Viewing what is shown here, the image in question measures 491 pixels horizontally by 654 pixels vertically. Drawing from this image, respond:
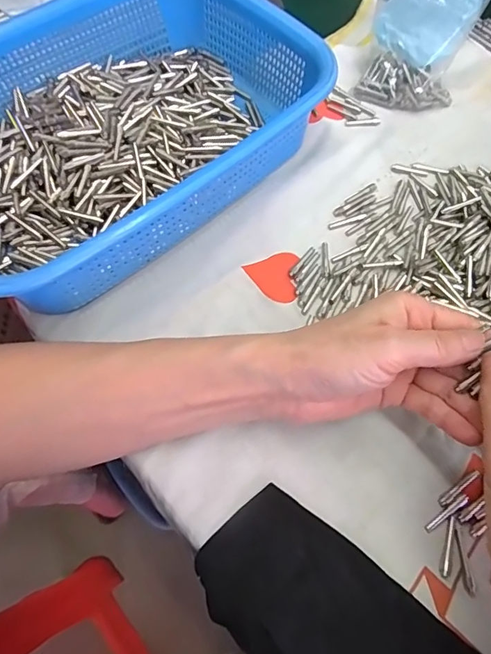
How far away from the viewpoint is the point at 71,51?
1.220ft

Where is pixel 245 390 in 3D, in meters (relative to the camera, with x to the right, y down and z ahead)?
(0.002, 0.032, 0.238)

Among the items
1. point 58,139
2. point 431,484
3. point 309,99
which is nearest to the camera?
point 431,484

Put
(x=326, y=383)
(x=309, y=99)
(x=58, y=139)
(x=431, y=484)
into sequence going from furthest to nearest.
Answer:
(x=58, y=139) > (x=309, y=99) > (x=431, y=484) > (x=326, y=383)

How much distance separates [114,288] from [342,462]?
0.185m

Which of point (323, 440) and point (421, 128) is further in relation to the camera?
point (421, 128)

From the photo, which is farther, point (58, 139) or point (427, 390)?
point (58, 139)

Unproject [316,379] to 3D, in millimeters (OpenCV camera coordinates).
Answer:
(35, 24, 220)

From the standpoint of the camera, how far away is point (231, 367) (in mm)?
235

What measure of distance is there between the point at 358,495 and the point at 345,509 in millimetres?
10

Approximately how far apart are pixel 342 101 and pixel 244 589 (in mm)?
370

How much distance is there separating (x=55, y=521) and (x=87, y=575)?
133 mm

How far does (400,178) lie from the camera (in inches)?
13.71

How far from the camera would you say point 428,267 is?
12.08 inches

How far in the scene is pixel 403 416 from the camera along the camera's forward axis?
0.274 meters

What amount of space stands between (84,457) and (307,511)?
0.123 meters

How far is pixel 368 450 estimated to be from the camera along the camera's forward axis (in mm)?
270

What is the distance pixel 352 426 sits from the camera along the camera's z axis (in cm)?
27.6

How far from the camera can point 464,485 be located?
0.254 meters

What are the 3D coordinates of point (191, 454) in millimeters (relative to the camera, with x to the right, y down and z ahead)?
(-29, 72, 275)

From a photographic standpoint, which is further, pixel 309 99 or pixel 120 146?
pixel 120 146

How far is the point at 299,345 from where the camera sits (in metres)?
0.224

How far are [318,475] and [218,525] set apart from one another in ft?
0.199
